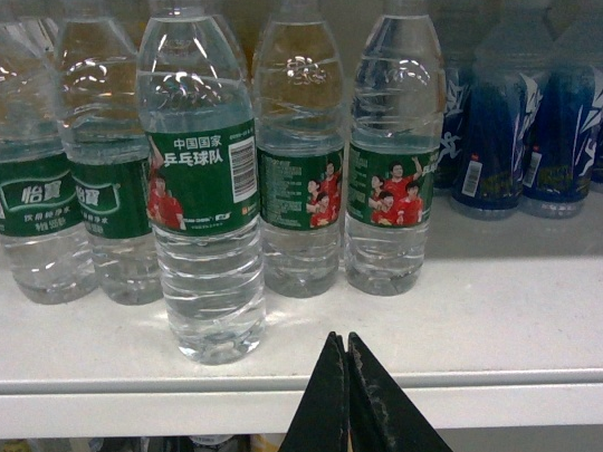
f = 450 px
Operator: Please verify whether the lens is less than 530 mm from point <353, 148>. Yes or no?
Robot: Yes.
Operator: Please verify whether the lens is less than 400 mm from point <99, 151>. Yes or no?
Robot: Yes.
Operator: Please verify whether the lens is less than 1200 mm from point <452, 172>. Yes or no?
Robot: Yes.
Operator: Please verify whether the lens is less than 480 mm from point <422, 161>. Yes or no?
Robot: Yes.
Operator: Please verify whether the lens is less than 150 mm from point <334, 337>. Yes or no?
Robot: Yes.
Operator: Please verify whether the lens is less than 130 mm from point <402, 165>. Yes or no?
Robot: No.
